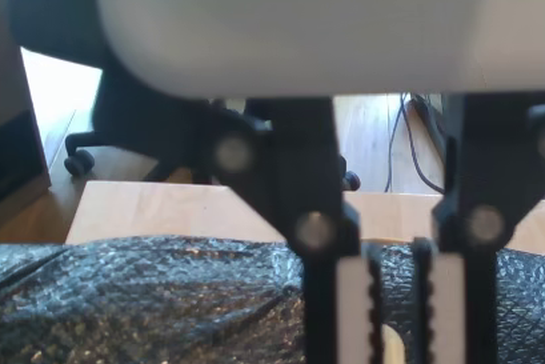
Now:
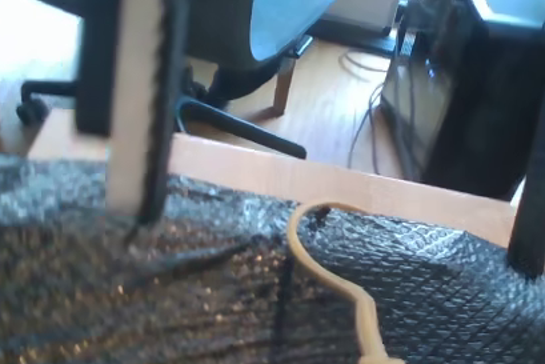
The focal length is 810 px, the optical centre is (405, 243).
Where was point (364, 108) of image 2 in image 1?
[396, 105]
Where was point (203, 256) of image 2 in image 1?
[239, 317]
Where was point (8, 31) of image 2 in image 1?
[45, 91]
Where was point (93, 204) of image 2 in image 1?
[130, 282]
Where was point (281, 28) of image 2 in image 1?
hidden
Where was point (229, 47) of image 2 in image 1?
hidden
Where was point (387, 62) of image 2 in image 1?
hidden
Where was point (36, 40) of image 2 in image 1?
[73, 95]
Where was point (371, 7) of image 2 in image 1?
hidden
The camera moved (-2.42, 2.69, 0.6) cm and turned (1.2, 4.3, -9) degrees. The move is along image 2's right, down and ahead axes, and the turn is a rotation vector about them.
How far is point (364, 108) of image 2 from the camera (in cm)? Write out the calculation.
In image 1: (396, 105)
Lens distortion: small
With the camera's turn undone = (396, 105) rotated by (-1.2, -4.3, 9) degrees = (356, 118)
Disparity in y = 118 - 108 = 10 px
Pixels from centre = 118 - 243 = -125 px
Depth = (focal length * move down - pixels from centre * move ahead) / disparity = (810 * 2.69 - (-125) * 0.6) / 10 = (2178.9 - (-75)) / 10 = 2253.9 / 10 = 225.4 cm
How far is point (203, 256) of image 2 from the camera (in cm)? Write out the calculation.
In image 1: (239, 317)
Lens distortion: small
With the camera's turn undone = (239, 317) rotated by (-1.2, -4.3, 9) degrees = (163, 303)
Disparity in y = 303 - 256 = 47 px
Pixels from centre = 303 - 243 = 60 px
Depth = (focal length * move down - pixels from centre * move ahead) / disparity = (810 * 2.69 - 60 * 0.6) / 47 = (2178.9 - 36) / 47 = 2142.9 / 47 = 45.6 cm
